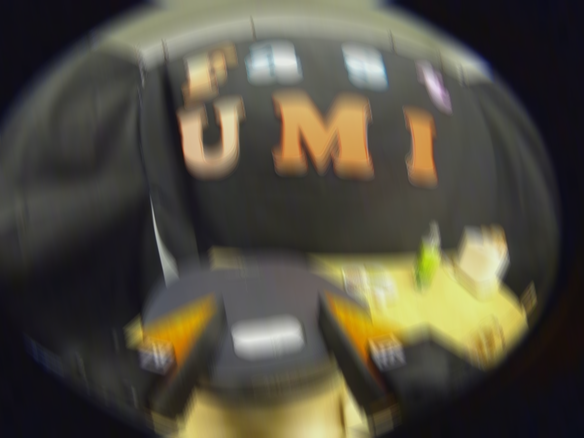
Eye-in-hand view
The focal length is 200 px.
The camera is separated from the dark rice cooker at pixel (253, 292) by 19.5 centimeters.
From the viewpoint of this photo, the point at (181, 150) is 73.1 centimeters away.
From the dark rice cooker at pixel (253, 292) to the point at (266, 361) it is 10.4 centimeters.
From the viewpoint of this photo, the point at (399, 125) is 60.9 centimeters away.
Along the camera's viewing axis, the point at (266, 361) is 9.7 centimeters out.
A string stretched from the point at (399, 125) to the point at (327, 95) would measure 31.5 centimeters.
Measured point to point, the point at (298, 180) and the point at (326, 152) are 16.1 centimeters apart.
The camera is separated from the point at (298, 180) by 70.8 centimeters.
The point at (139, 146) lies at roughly 67.1 centimeters from the camera.
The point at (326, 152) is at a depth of 66.6 centimeters.
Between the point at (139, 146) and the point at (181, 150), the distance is 25.1 centimeters.
